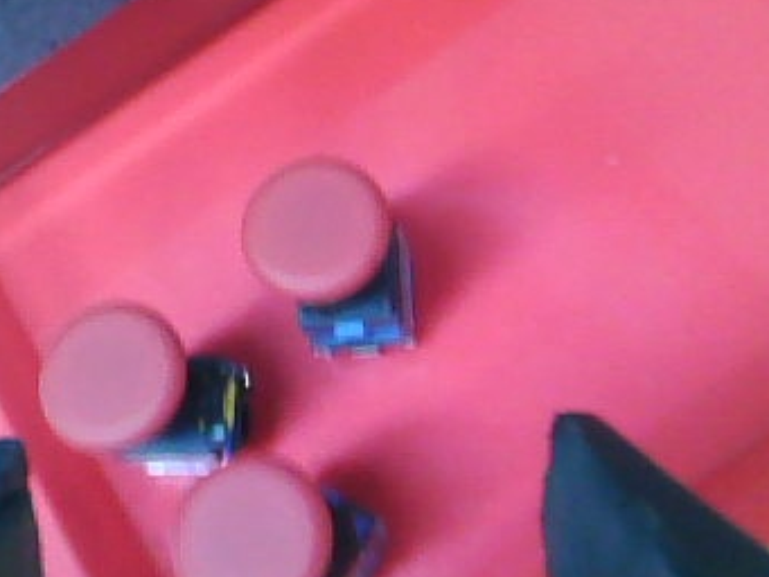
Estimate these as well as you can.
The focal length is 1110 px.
> Looking at the image, is the red tray near (736, 102) situated on the gripper's left or right?
right
> 0.35 m forward along the gripper axis — would that still leave it short of the red tray near (736, 102)?
No
